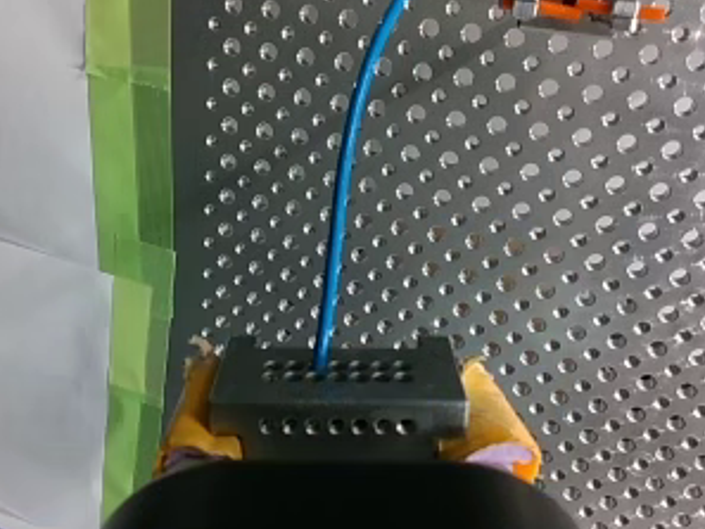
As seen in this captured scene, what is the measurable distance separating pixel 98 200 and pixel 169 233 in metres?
0.048

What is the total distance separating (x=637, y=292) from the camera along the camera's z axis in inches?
14.45

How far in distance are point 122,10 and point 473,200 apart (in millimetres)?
211

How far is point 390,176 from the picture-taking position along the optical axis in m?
0.377

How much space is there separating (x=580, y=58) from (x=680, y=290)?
125 mm

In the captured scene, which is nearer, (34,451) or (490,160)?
(490,160)

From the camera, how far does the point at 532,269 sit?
37.9 centimetres

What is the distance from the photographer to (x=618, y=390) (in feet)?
1.278

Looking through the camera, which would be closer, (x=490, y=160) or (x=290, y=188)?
(x=490, y=160)

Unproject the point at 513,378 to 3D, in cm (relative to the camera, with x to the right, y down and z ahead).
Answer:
(9.0, 6.3, 39.9)

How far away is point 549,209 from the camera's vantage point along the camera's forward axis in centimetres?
36.3

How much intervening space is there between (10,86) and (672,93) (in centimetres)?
35.4

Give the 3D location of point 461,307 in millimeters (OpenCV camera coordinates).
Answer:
(60, 24, 396)

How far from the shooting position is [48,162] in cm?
42.6

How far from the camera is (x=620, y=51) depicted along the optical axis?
13.06 inches

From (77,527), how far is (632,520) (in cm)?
39.4

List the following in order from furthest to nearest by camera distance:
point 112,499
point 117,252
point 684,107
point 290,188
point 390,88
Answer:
point 112,499 > point 117,252 > point 290,188 > point 390,88 > point 684,107

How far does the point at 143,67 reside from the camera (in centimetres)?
38.9

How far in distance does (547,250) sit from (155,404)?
0.270 metres

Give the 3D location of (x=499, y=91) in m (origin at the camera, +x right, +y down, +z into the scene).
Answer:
(0.070, -0.083, 0.350)

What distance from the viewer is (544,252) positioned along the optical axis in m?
0.371

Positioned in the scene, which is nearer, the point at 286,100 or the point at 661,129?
the point at 661,129

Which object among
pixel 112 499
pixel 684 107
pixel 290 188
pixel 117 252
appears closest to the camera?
pixel 684 107
